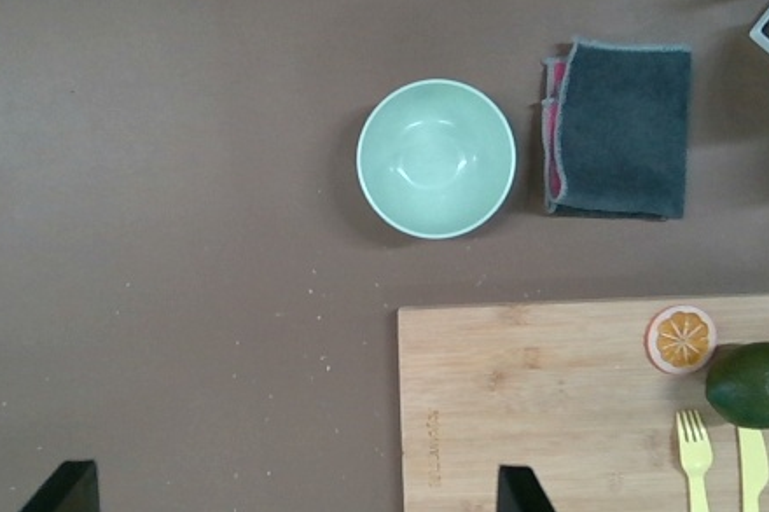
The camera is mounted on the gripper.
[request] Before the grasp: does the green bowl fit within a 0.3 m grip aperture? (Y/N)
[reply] Y
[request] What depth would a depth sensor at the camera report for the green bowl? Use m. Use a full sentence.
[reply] Judging by eye, the green bowl is 0.553 m from the camera.
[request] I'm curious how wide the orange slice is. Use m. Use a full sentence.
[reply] Side to side, the width of the orange slice is about 0.058 m.
